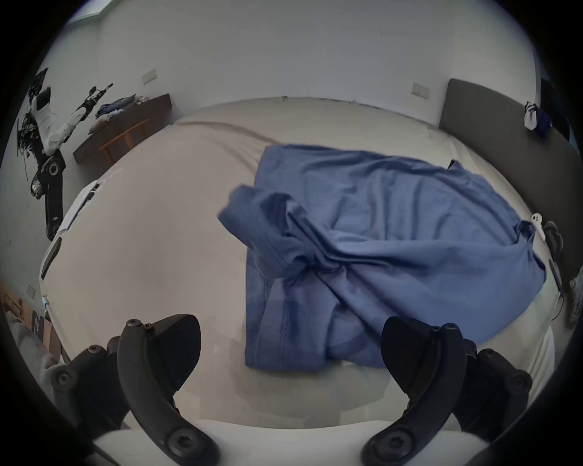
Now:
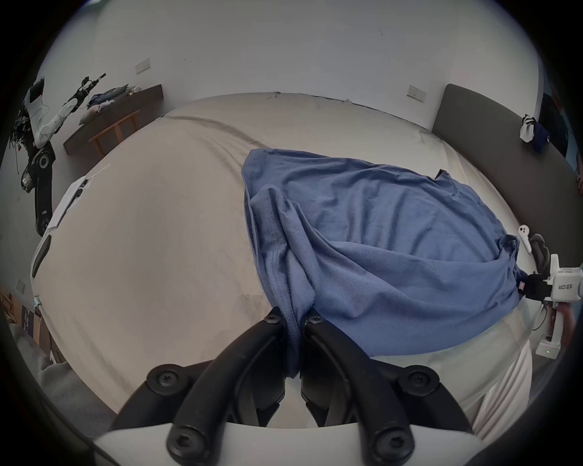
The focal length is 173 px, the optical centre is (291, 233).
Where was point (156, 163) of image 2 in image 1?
[169, 163]
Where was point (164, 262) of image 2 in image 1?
[179, 254]
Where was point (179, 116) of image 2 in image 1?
[190, 122]
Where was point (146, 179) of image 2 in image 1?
[159, 177]
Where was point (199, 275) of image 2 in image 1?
[218, 264]
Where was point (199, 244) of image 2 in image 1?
[218, 234]
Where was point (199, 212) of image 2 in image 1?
[216, 203]
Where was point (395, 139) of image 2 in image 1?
[405, 134]
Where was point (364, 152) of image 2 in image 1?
[377, 145]
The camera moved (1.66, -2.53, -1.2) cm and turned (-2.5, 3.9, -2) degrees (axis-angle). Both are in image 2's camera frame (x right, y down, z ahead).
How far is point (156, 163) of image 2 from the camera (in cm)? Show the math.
In image 1: (169, 163)
Lens distortion: too large to triangulate
Depth by eye ~ 31.9 cm
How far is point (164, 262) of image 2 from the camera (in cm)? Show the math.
In image 1: (179, 254)
Lens distortion: too large to triangulate
Depth by eye ~ 17.8 cm
